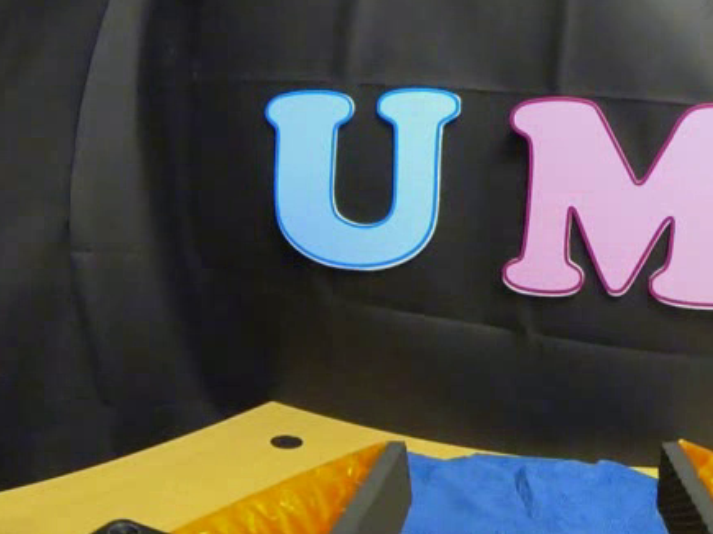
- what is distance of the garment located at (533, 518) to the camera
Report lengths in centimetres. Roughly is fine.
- 55 centimetres.
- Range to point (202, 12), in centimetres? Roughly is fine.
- Point (202, 12) sits about 93 centimetres away.
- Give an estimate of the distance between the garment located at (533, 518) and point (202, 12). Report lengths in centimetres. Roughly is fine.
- Roughly 113 centimetres in a straight line.
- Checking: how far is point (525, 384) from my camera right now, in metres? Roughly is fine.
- 0.74 metres, roughly.
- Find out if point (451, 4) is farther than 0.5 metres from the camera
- Yep
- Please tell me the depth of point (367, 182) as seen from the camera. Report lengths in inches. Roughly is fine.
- About 31 inches.
